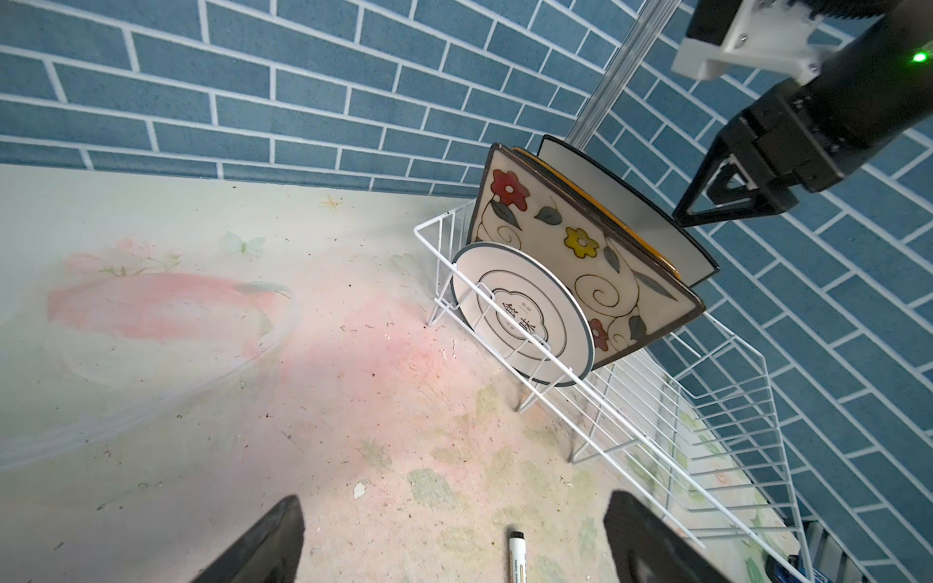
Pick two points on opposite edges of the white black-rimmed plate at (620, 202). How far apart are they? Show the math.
True span ≈ 20.9 cm
Edges: (543, 136), (709, 277)
Apparent span = √((709 − 543)² + (277 − 136)²) = 218 px
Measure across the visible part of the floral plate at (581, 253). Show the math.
True span ≈ 21.7 cm
Edges: (486, 166), (655, 339)
Apparent span = √((655 − 486)² + (339 − 166)²) = 242 px
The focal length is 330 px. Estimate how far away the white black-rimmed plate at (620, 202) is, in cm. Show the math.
Distance = focal length × true span ÷ apparent span = 330 × 20.9 ÷ 218 = 31.6 cm
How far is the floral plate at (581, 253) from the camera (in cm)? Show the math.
Distance = focal length × true span ÷ apparent span = 330 × 21.7 ÷ 242 = 29.6 cm
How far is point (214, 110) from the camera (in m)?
0.39
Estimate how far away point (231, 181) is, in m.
0.43
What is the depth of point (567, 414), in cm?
42.4
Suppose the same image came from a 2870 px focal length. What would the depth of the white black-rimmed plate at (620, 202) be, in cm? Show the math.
Distance = focal length × true span ÷ apparent span = 2870 × 20.9 ÷ 218 = 275.2 cm
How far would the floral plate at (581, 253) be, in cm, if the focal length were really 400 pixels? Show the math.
Distance = focal length × true span ÷ apparent span = 400 × 21.7 ÷ 242 = 35.9 cm
